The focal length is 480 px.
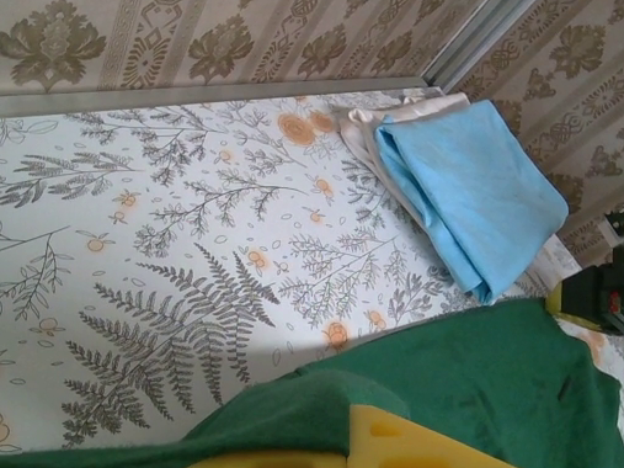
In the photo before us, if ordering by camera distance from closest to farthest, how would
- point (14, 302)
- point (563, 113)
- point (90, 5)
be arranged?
1. point (14, 302)
2. point (90, 5)
3. point (563, 113)

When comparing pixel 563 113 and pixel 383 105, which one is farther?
pixel 563 113

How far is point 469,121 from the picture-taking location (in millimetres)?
594

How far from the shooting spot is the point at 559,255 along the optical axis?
2.028 feet

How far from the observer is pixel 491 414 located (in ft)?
1.259

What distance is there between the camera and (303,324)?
340 millimetres

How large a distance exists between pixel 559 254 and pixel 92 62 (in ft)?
1.886

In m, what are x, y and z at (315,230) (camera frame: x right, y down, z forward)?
(0.004, -0.002, 0.401)

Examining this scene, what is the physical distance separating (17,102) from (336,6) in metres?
0.297

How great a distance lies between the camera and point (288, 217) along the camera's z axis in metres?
0.392

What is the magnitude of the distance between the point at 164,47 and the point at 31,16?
10.1 centimetres

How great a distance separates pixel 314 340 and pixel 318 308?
2.7 cm

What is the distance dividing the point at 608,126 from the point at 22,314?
0.680 m

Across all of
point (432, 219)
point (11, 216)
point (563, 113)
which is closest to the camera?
point (11, 216)

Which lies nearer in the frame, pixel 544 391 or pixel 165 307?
pixel 165 307

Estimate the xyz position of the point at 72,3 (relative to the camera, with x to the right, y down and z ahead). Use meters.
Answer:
(-0.151, -0.145, 0.314)

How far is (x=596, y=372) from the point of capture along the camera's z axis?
18.24 inches

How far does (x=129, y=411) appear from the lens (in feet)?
0.823

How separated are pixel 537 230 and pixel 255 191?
329 millimetres

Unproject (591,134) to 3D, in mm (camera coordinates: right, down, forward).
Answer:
(380, -135, 635)

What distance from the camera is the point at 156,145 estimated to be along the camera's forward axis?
14.25 inches

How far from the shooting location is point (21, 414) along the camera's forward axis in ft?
0.744

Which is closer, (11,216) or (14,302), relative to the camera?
(14,302)
